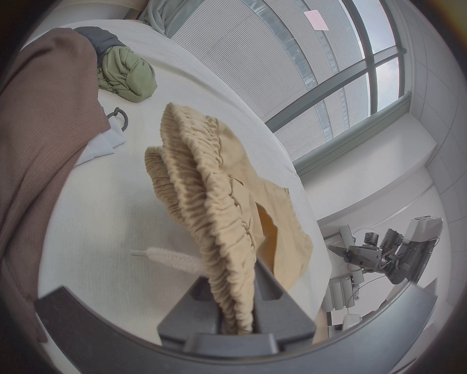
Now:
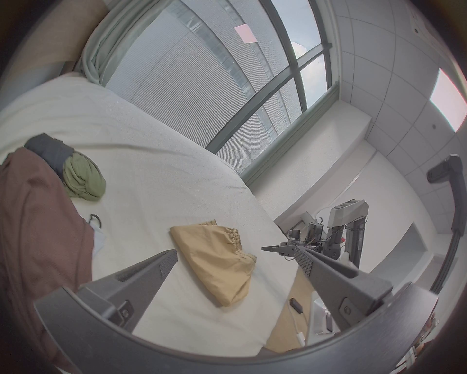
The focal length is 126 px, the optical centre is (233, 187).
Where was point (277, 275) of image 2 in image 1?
[317, 283]
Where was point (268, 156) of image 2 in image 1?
[326, 152]
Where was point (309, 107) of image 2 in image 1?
[377, 111]
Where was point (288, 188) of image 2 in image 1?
[337, 193]
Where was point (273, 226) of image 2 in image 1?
[317, 226]
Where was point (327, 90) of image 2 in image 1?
[399, 98]
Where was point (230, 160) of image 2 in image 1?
[285, 145]
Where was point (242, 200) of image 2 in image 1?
[296, 186]
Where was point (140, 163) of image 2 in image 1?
[204, 97]
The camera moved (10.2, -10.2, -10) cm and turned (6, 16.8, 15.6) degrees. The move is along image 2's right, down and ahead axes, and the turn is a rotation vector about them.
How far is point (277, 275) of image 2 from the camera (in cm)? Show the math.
Match in image 1: (317, 283)
Lens distortion: too large to triangulate
Depth ≈ 53.1 cm
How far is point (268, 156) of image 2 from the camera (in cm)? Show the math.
Match in image 1: (326, 152)
Lens distortion: too large to triangulate
Depth ≈ 198.8 cm
